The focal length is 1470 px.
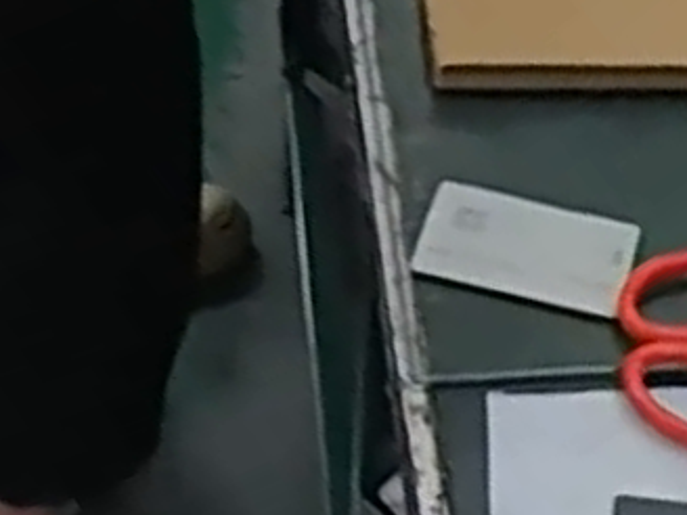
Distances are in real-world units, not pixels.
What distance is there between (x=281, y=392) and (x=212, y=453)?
9.4 cm

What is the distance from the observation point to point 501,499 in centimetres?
49.9

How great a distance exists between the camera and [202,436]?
1523 mm

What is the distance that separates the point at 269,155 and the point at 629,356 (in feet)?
3.344

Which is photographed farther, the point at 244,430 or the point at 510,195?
the point at 244,430

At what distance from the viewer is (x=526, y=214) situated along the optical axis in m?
0.590

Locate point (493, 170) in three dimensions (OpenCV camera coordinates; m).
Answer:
(0.062, -0.036, 0.604)

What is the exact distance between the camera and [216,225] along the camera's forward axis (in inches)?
60.79

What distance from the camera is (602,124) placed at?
62.5cm

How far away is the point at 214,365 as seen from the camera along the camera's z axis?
5.037ft

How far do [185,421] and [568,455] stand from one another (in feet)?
3.452

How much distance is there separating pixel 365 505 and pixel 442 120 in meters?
0.253

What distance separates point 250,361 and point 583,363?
3.320 feet

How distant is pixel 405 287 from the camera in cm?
56.3

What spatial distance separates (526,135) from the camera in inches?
24.43

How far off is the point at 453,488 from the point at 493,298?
0.085 metres

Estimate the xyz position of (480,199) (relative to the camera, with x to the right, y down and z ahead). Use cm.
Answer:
(5.6, -2.3, 59.5)

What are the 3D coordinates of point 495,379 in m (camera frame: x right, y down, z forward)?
(0.055, 0.045, 0.531)

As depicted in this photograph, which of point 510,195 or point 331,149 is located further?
point 331,149

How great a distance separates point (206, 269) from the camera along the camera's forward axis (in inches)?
61.82
